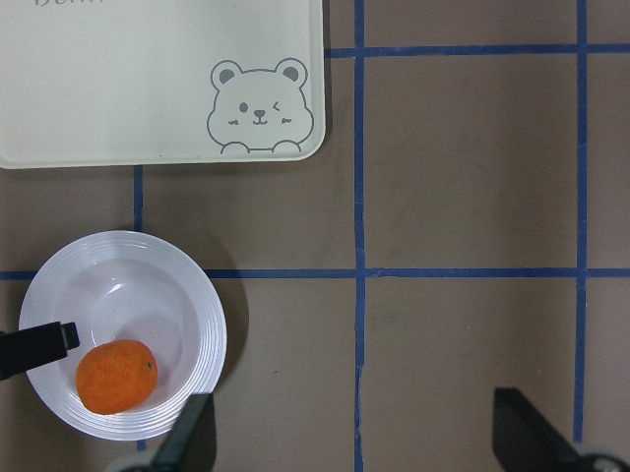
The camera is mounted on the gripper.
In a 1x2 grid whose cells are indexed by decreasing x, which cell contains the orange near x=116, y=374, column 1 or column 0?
column 1

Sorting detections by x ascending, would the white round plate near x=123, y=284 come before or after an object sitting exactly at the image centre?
before

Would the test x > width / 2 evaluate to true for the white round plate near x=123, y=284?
no

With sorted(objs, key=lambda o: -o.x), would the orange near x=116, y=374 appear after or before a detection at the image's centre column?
after

